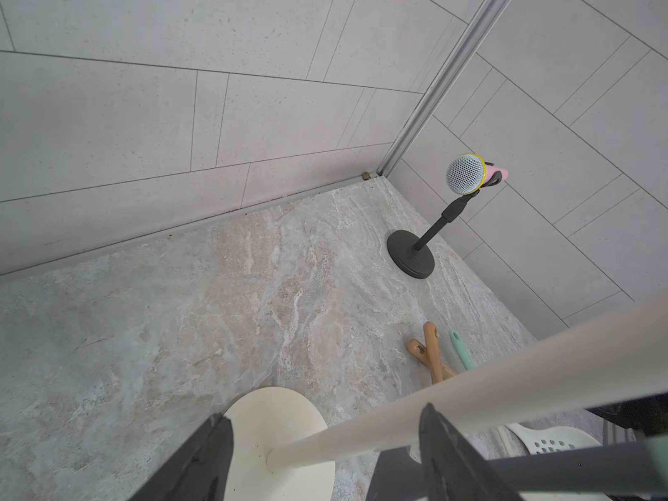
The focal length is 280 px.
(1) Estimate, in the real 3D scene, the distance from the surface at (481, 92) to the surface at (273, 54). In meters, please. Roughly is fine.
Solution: 0.49
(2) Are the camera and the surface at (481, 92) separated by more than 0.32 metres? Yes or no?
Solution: Yes
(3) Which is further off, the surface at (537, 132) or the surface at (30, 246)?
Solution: surface at (537, 132)
